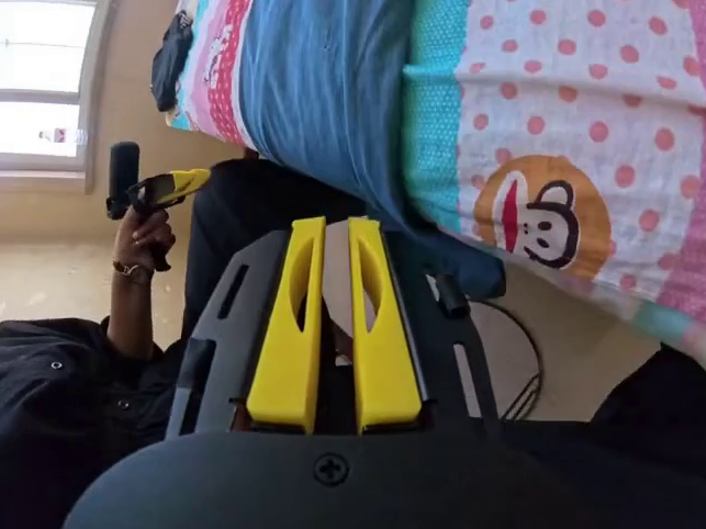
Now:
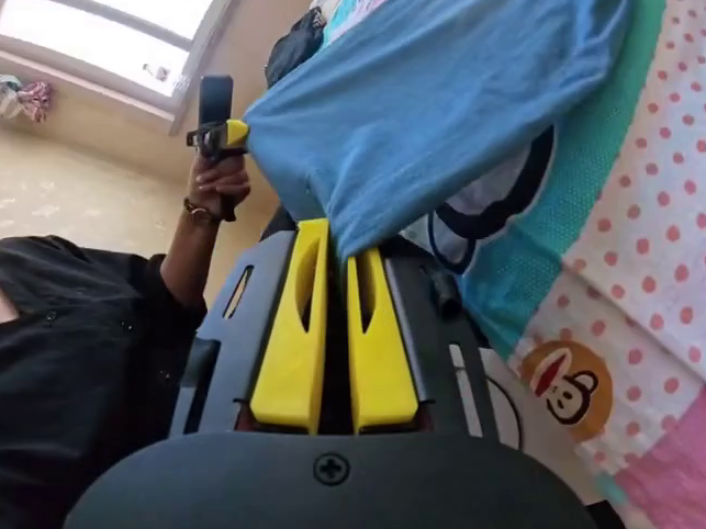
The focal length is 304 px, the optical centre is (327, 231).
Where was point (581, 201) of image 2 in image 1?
[452, 17]
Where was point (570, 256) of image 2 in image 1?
[463, 66]
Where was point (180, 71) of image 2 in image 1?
[76, 126]
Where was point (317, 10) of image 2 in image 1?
[182, 13]
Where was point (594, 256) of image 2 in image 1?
[489, 52]
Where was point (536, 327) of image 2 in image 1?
[468, 169]
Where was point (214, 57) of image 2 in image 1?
[103, 98]
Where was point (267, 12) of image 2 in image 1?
[140, 38]
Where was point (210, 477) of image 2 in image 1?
on the gripper
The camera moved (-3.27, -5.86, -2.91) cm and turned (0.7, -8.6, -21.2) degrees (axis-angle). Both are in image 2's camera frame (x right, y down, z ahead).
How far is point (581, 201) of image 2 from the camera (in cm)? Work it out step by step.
In image 1: (452, 17)
Lens distortion: too large to triangulate
Depth ~ 14.7 cm
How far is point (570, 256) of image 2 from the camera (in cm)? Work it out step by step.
In image 1: (463, 66)
Lens distortion: too large to triangulate
Depth ~ 14.4 cm
